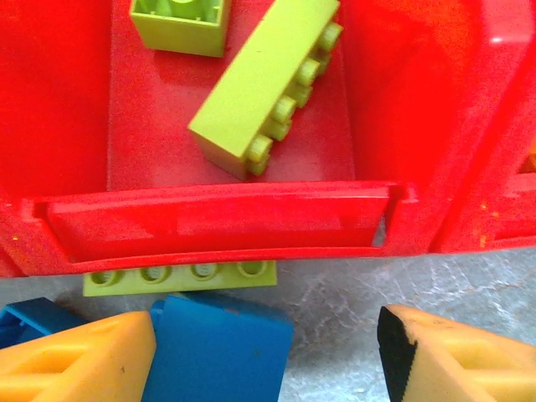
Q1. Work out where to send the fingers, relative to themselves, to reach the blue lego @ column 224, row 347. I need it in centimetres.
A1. left by 1.3, then down by 0.7, then back by 0.3

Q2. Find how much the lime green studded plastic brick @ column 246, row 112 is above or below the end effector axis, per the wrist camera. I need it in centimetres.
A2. up by 5.3

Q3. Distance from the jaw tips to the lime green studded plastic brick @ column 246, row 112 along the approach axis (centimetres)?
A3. 3.3

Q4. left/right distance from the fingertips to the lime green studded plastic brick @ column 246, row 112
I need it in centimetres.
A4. left by 0.7

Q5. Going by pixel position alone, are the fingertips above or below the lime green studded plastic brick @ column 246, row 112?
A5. below

